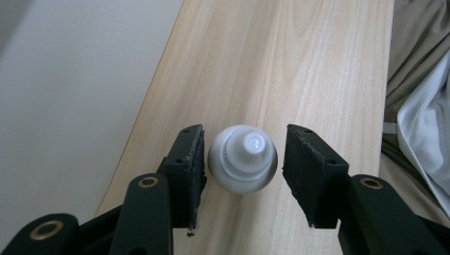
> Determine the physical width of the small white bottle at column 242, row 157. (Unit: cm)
3 centimeters
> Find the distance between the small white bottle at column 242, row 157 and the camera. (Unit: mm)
89 millimeters
